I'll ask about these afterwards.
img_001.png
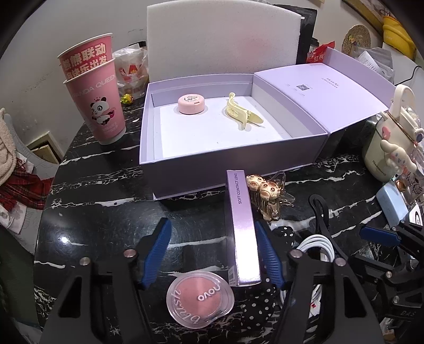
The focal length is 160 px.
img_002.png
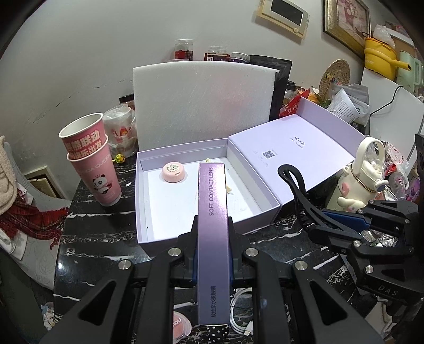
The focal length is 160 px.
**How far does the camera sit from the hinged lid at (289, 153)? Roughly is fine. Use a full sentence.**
The photo places the hinged lid at (289, 153) at a depth of 30 centimeters.

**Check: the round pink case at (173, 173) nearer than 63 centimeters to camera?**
Yes.

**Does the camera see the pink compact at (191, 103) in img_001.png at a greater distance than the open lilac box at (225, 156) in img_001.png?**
Yes.

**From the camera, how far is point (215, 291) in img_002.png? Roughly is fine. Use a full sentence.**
The z-distance from the camera to point (215, 291) in img_002.png is 6 centimeters.

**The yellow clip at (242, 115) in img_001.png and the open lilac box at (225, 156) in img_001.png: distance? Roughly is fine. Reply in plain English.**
Straight-line distance, the yellow clip at (242, 115) in img_001.png to the open lilac box at (225, 156) in img_001.png: 13 centimeters.

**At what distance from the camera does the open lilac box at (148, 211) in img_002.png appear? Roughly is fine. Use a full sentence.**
From where the picture was taken, the open lilac box at (148, 211) in img_002.png is about 29 centimeters away.

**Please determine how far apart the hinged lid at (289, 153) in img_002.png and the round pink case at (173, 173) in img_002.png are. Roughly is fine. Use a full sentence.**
The round pink case at (173, 173) in img_002.png lies at a distance from the hinged lid at (289, 153) in img_002.png of about 24 centimeters.

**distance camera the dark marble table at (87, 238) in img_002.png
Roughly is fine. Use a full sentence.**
The depth of the dark marble table at (87, 238) in img_002.png is 23 centimeters.

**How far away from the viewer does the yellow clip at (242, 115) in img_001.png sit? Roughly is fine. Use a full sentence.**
From where the picture was taken, the yellow clip at (242, 115) in img_001.png is about 24 centimeters away.

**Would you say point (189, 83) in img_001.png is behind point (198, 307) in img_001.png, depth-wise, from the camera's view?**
Yes.

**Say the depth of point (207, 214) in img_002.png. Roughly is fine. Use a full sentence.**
Point (207, 214) in img_002.png lies at roughly 8 centimeters from the camera.

